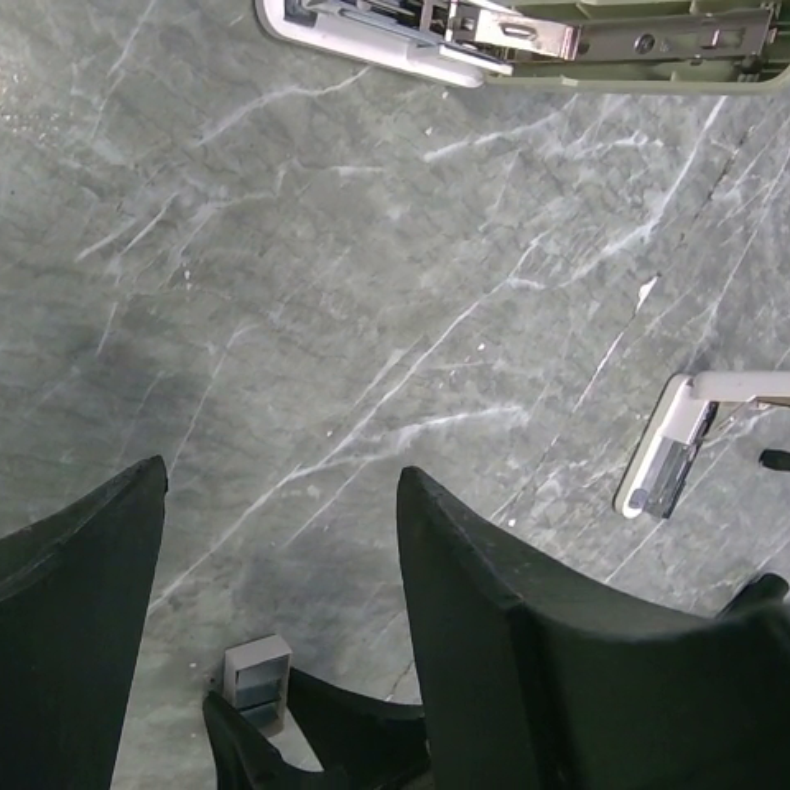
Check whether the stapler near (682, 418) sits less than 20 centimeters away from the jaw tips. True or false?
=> false
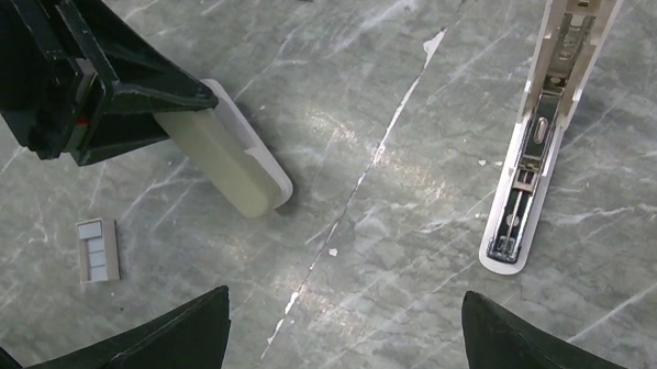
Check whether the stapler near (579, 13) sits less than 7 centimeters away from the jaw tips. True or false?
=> false
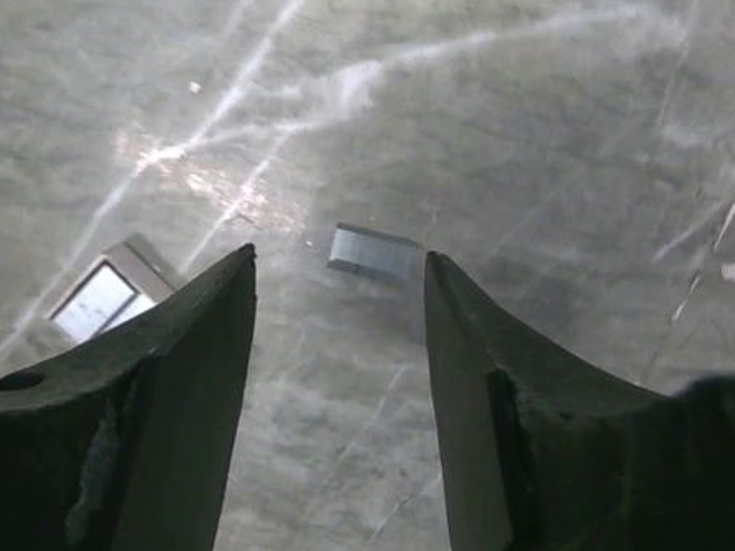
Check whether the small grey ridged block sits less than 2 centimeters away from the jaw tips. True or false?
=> false
